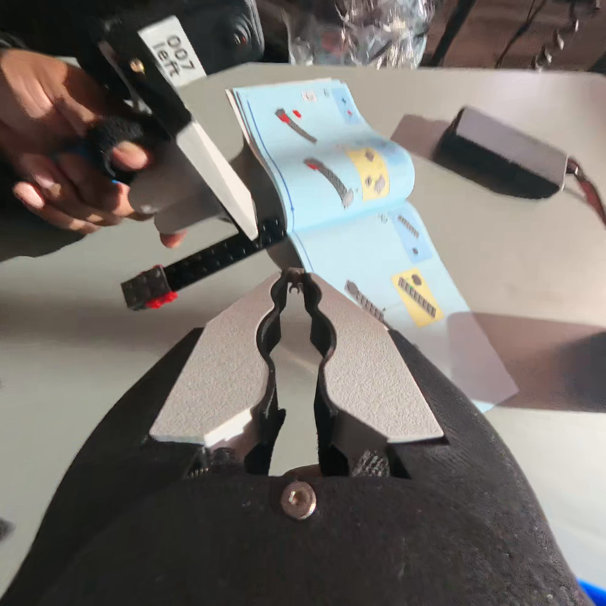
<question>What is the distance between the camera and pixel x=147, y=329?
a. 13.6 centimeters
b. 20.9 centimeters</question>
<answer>b</answer>
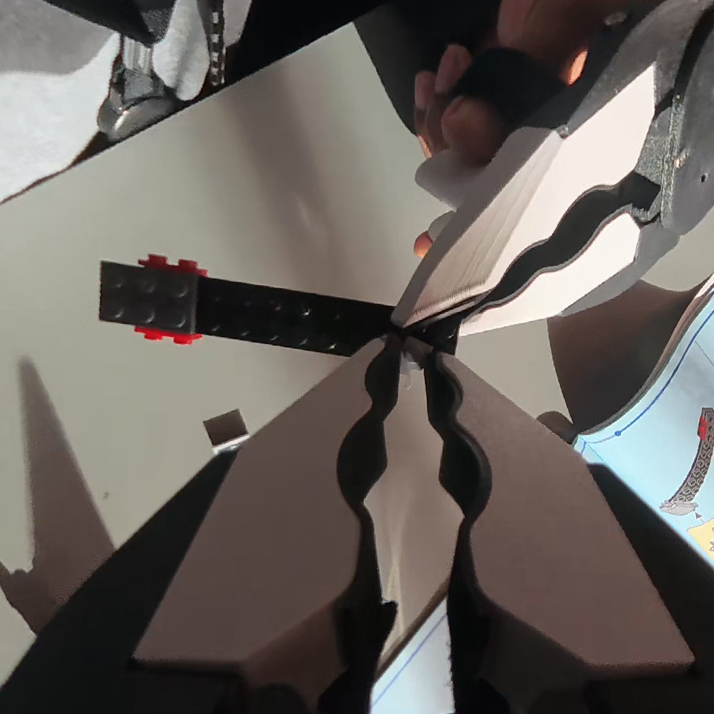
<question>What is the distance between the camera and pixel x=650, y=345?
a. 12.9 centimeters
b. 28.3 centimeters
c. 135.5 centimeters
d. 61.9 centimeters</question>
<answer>b</answer>
